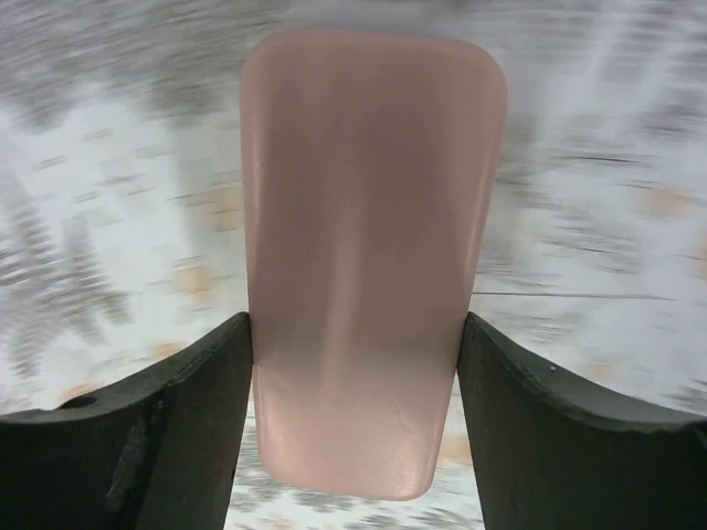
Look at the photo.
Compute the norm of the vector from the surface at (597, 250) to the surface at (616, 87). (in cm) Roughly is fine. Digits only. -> 6
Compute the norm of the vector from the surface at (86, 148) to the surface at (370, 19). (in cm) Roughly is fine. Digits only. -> 10
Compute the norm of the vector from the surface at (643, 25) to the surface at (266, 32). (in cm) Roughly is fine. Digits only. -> 11
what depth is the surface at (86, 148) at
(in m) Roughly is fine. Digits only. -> 0.15
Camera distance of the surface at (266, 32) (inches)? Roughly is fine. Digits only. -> 5
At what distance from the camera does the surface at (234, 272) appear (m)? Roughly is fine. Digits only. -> 0.17
